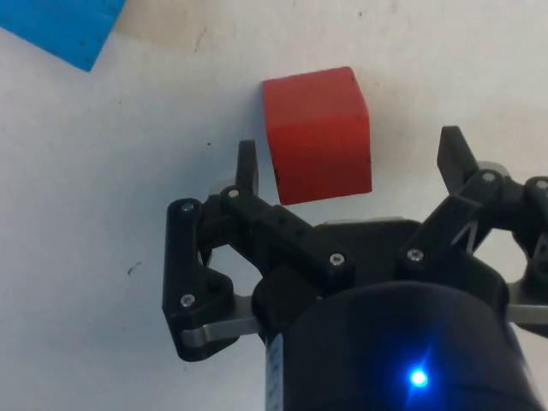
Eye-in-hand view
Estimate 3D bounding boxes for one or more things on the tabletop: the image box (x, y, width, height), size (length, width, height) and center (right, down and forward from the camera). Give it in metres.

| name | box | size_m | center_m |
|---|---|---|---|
| red cube | [263, 67, 109, 138] | [0.048, 0.047, 0.052] | [0.022, -0.039, 0.275] |

